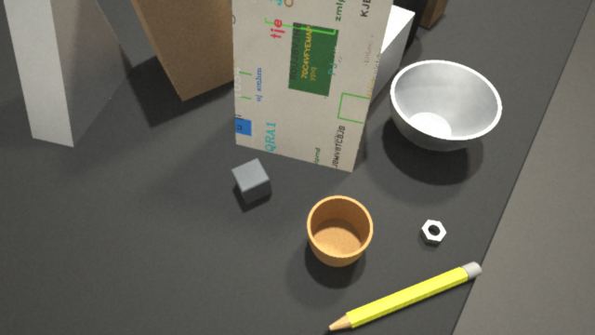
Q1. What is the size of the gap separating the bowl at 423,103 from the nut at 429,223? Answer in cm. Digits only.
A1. 6

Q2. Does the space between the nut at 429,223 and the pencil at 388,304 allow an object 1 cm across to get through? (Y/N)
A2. Y

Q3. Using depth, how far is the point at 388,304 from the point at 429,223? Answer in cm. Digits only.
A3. 8

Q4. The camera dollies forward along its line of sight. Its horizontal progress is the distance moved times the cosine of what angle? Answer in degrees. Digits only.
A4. 58

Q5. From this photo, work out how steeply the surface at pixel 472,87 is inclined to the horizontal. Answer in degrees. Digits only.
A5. 77

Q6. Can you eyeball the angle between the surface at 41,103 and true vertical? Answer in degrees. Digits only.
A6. 35

